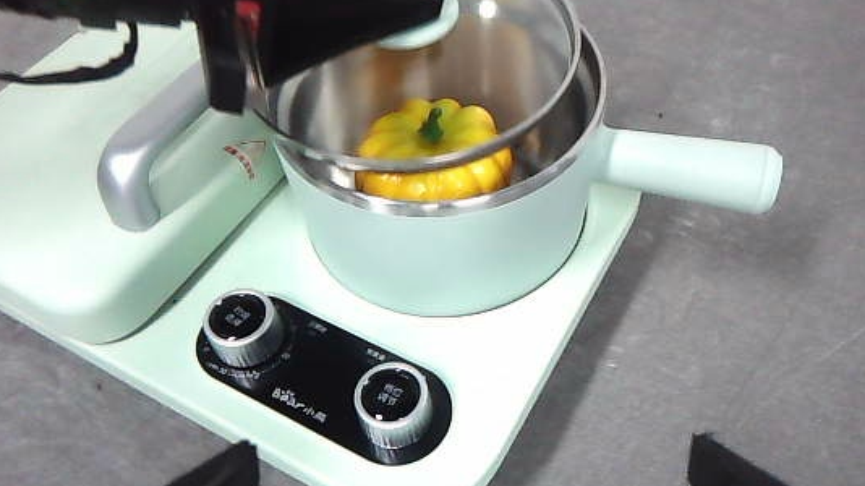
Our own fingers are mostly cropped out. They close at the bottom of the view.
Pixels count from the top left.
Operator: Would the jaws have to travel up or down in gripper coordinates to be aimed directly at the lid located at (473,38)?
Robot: up
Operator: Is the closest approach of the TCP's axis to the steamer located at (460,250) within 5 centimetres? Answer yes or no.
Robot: yes
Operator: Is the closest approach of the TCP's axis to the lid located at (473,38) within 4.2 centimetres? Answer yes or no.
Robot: no
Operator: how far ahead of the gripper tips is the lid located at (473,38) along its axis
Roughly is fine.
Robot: 29 centimetres
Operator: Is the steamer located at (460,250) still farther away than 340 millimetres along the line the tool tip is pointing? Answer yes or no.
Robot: no
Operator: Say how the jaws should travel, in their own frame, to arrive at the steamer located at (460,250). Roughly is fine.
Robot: 1 centimetre left, 3 centimetres down, 20 centimetres forward
